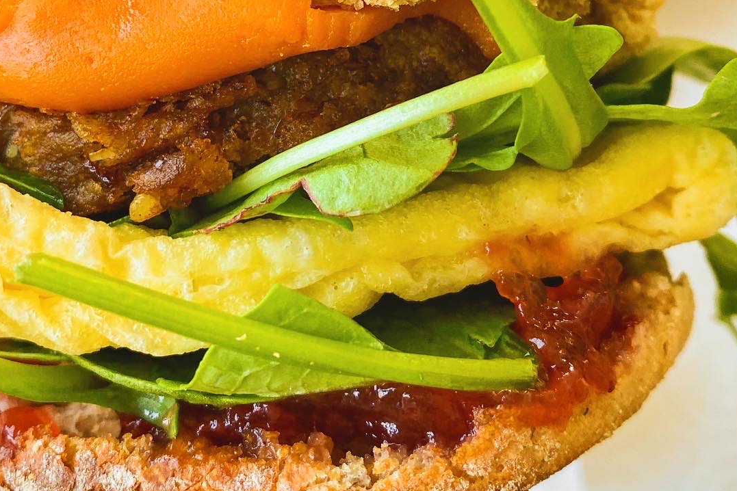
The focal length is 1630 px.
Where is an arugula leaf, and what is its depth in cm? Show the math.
Position in the image: (266, 332)
Edge pixels: (15, 273), (528, 384)
Size in the image = sqrt((528 - 15)^2 + (384 - 273)^2) = 525 px
Actual size ≈ 6.2 cm
Distance from the camera = focal length * actual size / size in the image = 1630 * 6.2 / 525 = 19.2 cm
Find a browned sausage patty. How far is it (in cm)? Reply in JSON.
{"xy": [211, 120], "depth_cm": 20.4}
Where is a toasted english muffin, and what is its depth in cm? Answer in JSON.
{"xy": [299, 476], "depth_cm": 20.0}
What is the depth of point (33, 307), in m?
0.204
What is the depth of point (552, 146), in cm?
20.2
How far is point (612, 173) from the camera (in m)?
0.208
